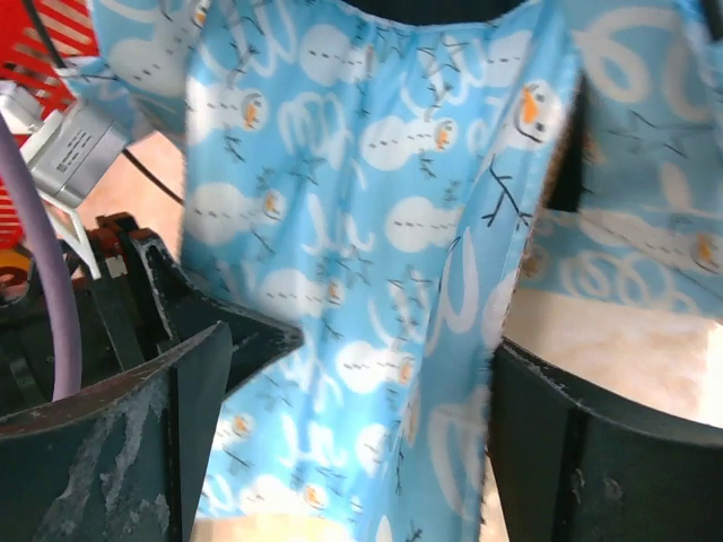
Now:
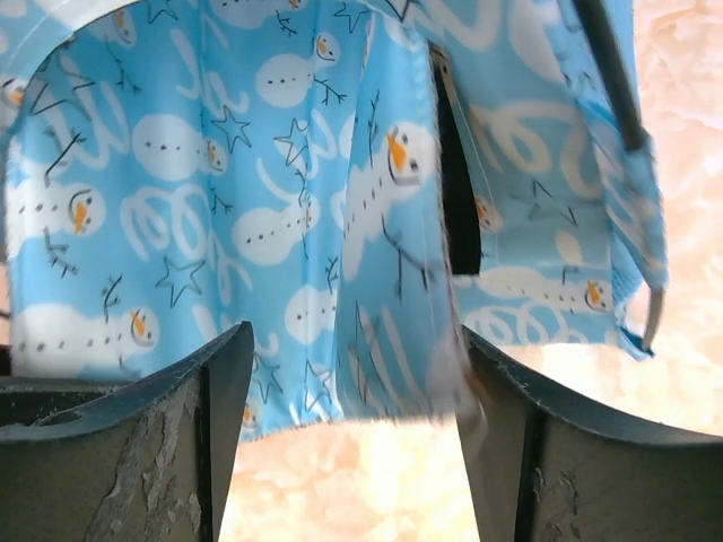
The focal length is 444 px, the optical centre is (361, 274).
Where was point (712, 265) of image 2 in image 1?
out of view
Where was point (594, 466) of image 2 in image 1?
on the gripper
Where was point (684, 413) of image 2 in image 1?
out of view
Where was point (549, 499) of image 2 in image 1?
on the gripper
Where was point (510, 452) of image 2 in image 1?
on the gripper
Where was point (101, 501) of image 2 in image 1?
on the gripper
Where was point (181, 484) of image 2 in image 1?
on the gripper
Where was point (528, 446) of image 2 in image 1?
on the gripper
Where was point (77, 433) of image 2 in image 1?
on the gripper
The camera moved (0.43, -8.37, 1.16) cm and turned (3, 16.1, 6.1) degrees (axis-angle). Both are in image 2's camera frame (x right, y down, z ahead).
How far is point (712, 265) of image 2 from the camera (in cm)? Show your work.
Same point in image 1: out of view, so can't triangulate
Estimated depth ≈ 23.9 cm
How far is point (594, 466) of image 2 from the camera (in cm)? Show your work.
Same point in image 1: it moves with the camera, so can't triangulate
Estimated depth ≈ 5.9 cm
